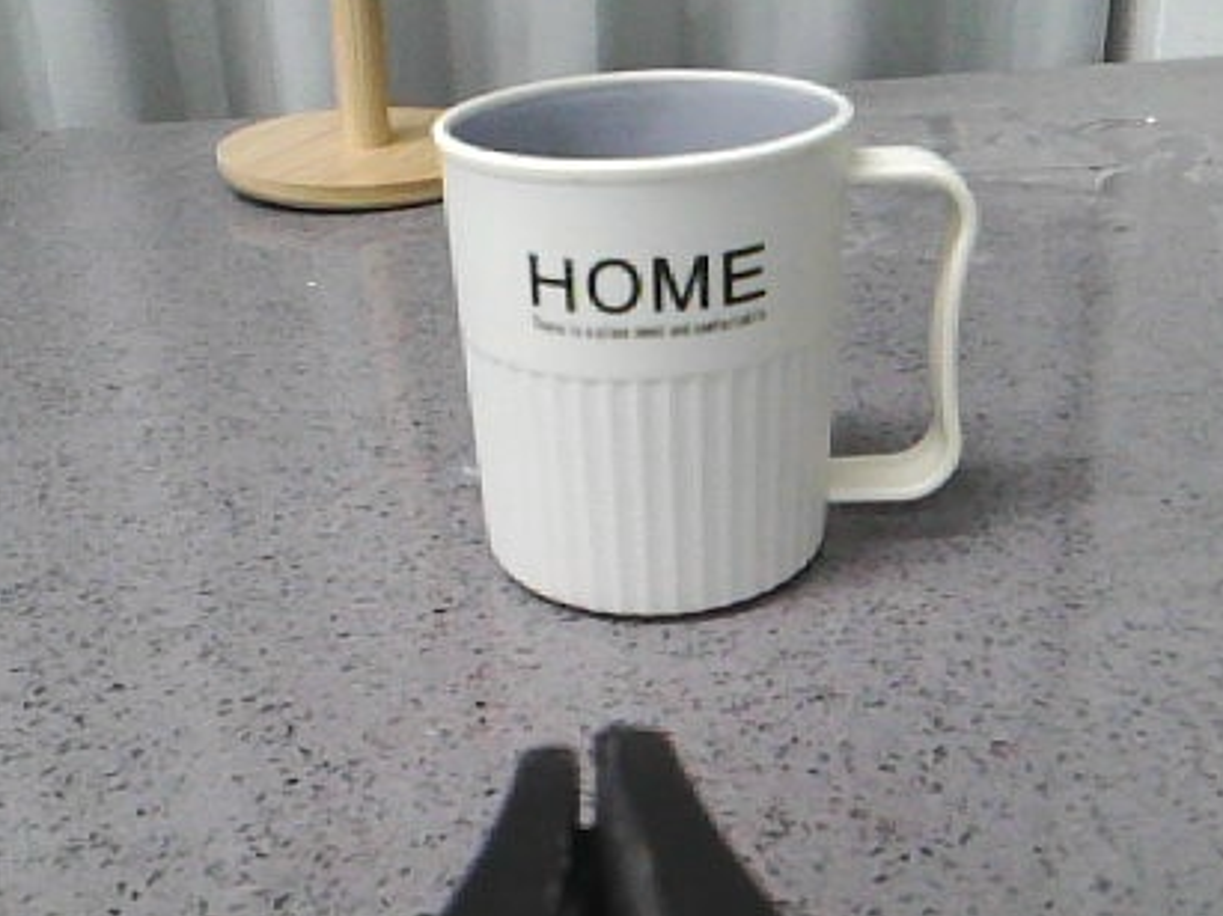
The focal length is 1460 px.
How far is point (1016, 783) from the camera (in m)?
0.25
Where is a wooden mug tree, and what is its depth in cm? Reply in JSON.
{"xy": [355, 159], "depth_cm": 61.3}
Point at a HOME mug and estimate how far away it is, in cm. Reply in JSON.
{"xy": [644, 221], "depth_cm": 26.0}
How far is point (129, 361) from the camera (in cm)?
45.1
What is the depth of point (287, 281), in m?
0.51
